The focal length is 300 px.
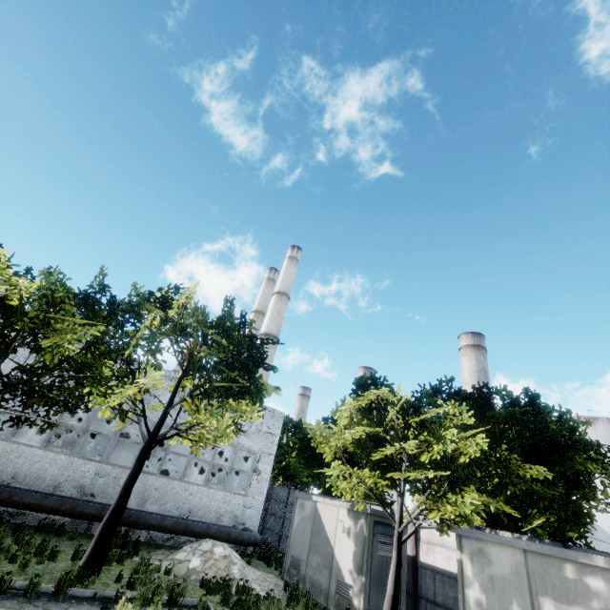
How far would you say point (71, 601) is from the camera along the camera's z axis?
7.52 meters

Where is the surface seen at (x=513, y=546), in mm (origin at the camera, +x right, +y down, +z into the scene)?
(5241, 6081, 7676)

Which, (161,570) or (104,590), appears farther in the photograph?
(161,570)

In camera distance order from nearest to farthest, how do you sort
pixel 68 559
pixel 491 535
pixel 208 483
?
1. pixel 491 535
2. pixel 68 559
3. pixel 208 483

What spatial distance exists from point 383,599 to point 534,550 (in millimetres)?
6295

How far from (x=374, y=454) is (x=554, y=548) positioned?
4.41 m

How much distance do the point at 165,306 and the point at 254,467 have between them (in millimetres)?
12078

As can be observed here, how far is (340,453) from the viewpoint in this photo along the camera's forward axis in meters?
11.9

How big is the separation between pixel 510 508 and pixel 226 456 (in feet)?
68.6

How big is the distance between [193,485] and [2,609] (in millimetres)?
10844

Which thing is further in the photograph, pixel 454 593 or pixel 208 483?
pixel 208 483

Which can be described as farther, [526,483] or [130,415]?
[130,415]

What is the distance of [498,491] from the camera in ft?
29.1

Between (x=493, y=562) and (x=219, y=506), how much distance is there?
46.3 ft

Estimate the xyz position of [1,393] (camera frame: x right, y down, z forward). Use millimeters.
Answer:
(-8040, 2335, 8078)

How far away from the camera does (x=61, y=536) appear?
12469 millimetres

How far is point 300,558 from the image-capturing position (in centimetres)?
1356

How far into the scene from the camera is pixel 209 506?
16.8m

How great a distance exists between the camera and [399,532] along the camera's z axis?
970 centimetres

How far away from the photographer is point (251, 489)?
1828cm

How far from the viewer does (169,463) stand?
2555 centimetres

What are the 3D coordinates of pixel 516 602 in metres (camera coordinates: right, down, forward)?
(4.97, 7.01, 7.18)

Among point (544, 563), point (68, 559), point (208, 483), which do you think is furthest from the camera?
point (208, 483)
